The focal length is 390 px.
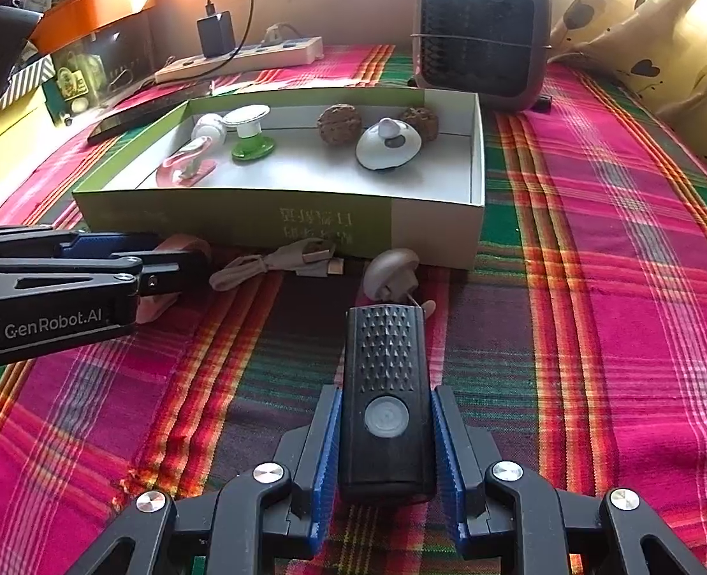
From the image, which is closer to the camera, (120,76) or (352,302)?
(352,302)

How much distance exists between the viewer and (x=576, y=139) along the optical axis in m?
0.268

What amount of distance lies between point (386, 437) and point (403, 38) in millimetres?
608

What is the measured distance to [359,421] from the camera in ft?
0.356

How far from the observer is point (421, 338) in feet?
0.405

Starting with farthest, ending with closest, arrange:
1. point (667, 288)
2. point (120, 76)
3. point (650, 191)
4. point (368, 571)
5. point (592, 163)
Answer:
point (120, 76) > point (592, 163) > point (650, 191) > point (667, 288) > point (368, 571)

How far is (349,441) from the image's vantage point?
4.15 inches

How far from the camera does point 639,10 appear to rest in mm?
305

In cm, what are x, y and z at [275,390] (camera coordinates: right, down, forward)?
(-3.0, 3.8, 14.1)

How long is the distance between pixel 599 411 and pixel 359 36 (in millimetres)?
621

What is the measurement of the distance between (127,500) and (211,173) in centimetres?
21.5

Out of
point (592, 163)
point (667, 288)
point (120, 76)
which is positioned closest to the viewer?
point (667, 288)

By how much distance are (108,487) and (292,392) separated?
3.37 inches

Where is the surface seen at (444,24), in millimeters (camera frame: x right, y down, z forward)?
(71, -218, 266)

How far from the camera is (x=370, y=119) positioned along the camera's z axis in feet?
0.889

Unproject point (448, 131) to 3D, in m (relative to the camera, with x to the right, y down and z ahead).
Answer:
(0.067, -0.114, 0.264)

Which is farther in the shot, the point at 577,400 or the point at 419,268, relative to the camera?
the point at 419,268

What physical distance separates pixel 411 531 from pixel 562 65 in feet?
1.961

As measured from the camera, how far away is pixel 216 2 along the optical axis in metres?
0.533

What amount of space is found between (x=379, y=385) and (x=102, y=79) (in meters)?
0.724

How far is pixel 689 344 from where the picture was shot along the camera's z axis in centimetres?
13.1

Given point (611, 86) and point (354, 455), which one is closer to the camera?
point (354, 455)

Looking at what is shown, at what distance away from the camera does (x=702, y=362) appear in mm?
123
